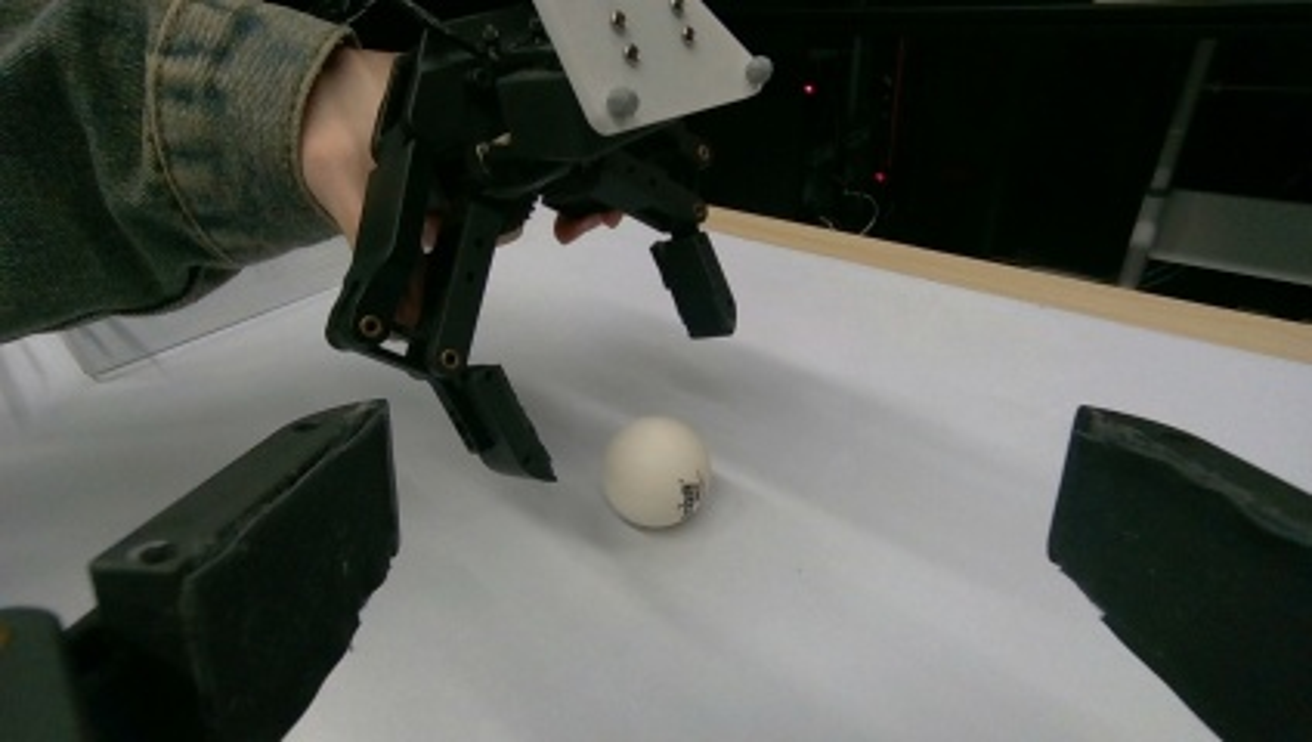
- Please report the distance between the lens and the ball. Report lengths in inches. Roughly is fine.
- Maybe 9 in.
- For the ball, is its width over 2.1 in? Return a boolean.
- False
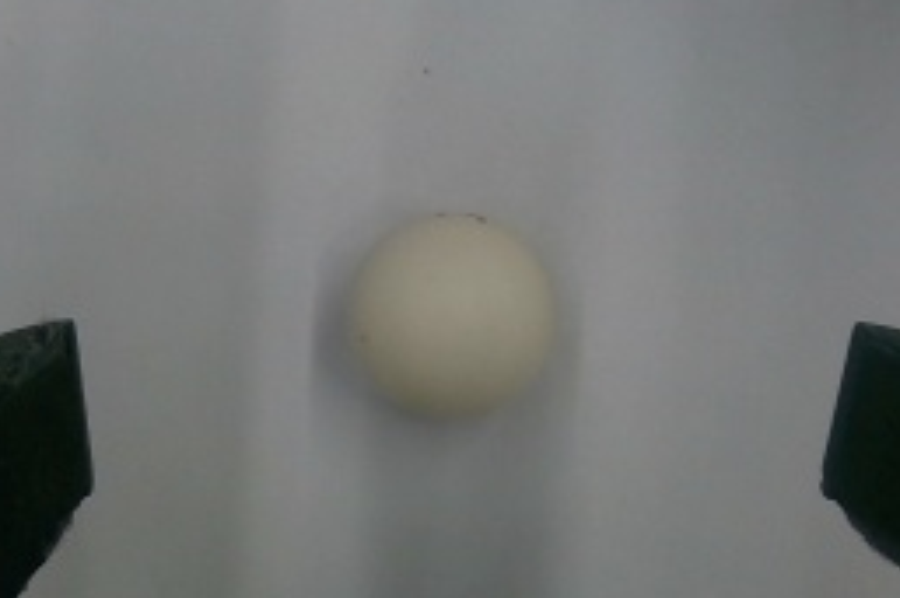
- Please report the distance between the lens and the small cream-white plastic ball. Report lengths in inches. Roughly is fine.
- Maybe 5 in.
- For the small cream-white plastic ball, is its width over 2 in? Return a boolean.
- False
